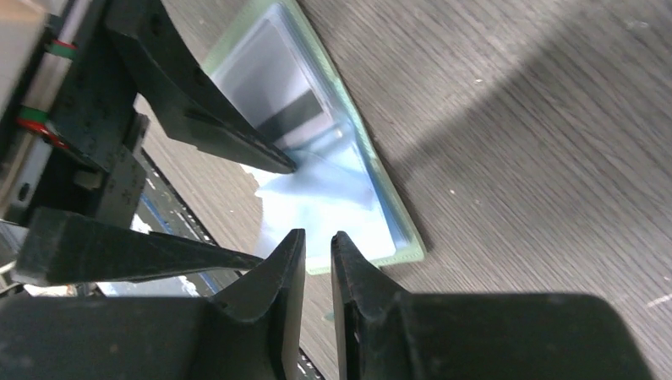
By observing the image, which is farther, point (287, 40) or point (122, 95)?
point (287, 40)

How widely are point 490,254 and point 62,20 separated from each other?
19.2cm

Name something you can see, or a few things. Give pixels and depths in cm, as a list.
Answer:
- table (518, 114): 14.0 cm

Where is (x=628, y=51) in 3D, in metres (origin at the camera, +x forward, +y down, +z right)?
(0.115, -0.042, 0.090)

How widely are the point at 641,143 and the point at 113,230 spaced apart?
180 millimetres

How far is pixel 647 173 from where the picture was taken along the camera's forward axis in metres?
0.124

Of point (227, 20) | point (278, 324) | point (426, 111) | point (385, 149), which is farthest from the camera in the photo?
point (227, 20)

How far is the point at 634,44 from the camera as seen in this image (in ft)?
0.370

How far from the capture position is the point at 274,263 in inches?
4.09

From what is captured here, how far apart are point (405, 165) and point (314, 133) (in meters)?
0.054

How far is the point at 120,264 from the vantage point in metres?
0.127

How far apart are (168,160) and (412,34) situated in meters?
0.258

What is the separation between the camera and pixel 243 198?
280 millimetres

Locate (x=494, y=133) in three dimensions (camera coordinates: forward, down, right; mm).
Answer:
(149, -23, 63)

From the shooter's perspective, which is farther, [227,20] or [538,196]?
[227,20]

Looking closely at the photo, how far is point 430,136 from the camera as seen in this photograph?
0.166 metres

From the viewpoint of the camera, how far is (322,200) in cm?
21.2

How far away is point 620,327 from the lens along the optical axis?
0.110 feet
